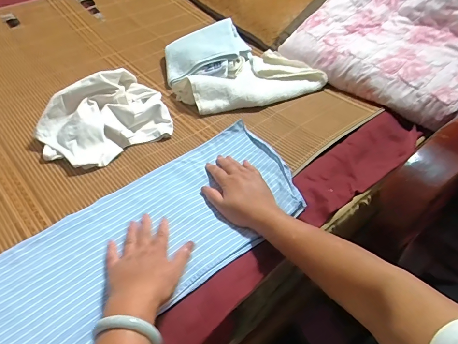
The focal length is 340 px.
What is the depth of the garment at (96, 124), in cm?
67.4
